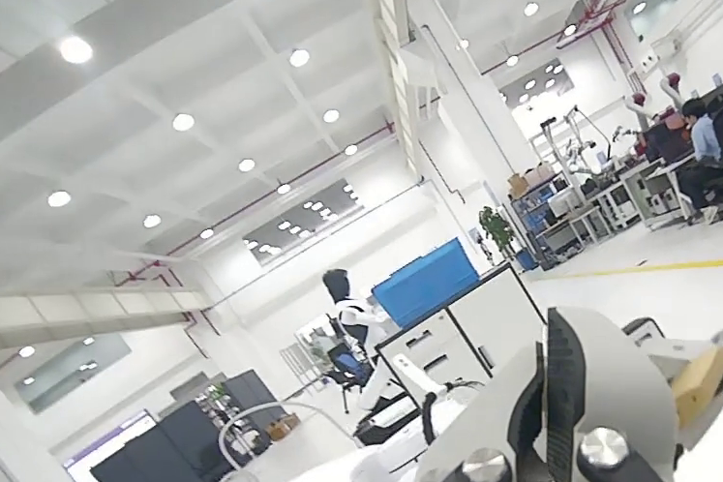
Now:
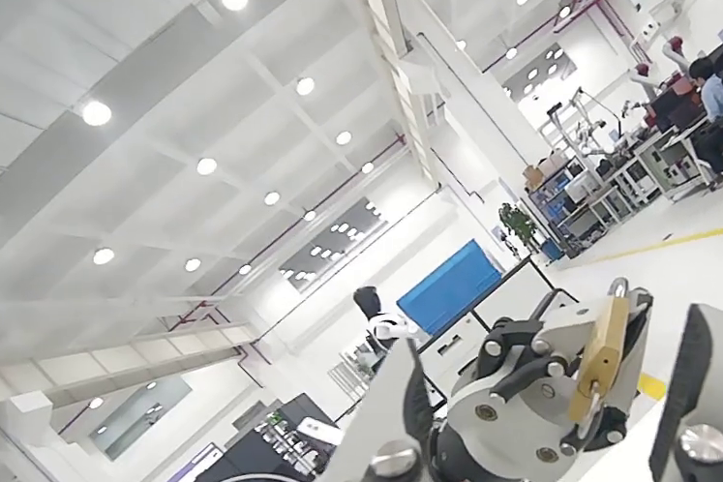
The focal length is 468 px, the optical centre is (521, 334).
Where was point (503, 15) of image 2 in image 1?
[509, 23]
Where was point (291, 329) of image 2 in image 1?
[247, 302]
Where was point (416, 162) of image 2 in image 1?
[402, 152]
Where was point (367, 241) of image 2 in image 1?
[339, 223]
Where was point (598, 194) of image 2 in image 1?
[579, 211]
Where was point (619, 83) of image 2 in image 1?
[614, 108]
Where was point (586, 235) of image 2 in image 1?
[562, 250]
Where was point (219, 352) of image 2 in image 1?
[166, 316]
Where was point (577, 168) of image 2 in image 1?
[562, 184]
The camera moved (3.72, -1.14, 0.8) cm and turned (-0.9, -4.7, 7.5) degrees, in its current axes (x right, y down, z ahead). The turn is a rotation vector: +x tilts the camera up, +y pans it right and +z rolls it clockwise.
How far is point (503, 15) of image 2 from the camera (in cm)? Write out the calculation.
Match in image 1: (509, 23)
Lens distortion: small
Corrected for the turn = (509, 23) rotated by (0.9, 4.7, -7.5) degrees = (506, 15)
Disparity in x = 506 - 503 = 3 px, too small to triangulate
Estimated depth ~ 625.7 cm
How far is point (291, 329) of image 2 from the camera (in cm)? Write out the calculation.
Match in image 1: (247, 302)
Lens distortion: too large to triangulate
Estimated depth ~ 687.0 cm
